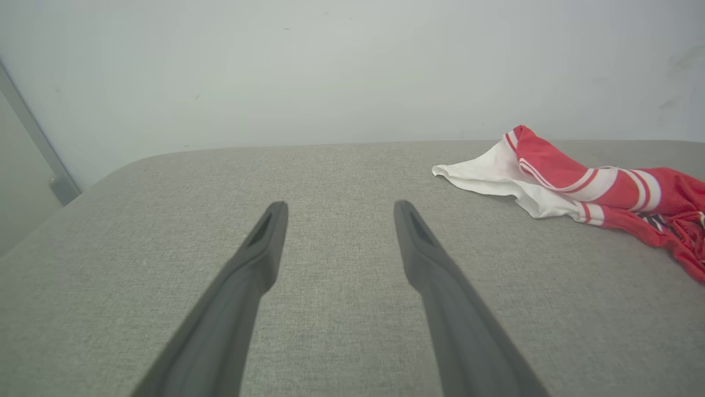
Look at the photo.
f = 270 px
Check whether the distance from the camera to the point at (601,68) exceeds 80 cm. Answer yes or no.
no
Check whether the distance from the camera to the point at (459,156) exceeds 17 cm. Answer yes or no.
yes
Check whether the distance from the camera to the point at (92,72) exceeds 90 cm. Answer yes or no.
no
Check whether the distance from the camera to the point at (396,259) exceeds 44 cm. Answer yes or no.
no
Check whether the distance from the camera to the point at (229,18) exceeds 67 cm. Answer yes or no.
no
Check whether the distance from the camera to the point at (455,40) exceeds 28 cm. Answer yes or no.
yes
